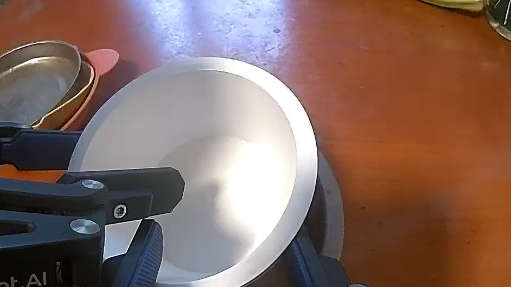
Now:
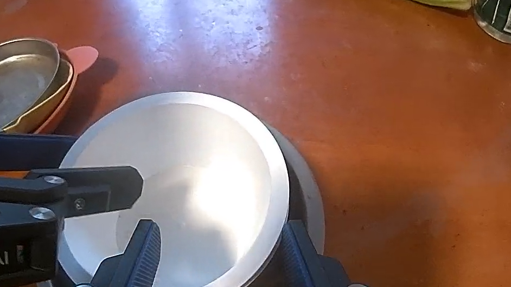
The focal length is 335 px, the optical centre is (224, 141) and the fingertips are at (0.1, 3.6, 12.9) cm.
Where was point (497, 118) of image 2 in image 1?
out of view
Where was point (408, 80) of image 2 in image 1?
[423, 80]
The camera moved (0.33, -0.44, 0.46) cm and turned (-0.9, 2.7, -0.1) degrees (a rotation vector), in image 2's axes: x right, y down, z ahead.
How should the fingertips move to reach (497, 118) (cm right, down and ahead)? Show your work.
In image 1: out of view, so can't triangulate
Depth by eye: about 21.0 cm
Right of the camera: about 22.8 cm
Down from the camera: about -1.9 cm
Offset = (right, down, depth) - fingertips = (22.8, -1.9, 21.0) - (0.1, 3.6, 12.9) = (22.7, -5.5, 8.1) cm
Is that point where the fingertips would close? no
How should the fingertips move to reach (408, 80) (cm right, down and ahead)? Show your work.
In image 1: (423, 80)
Lens distortion: too large to triangulate
Depth by eye: about 24.6 cm
Right of the camera: about 15.3 cm
Down from the camera: about -5.1 cm
Offset = (right, down, depth) - fingertips = (15.3, -5.1, 24.6) - (0.1, 3.6, 12.9) = (15.2, -8.7, 11.7) cm
Is that point where the fingertips would close? no
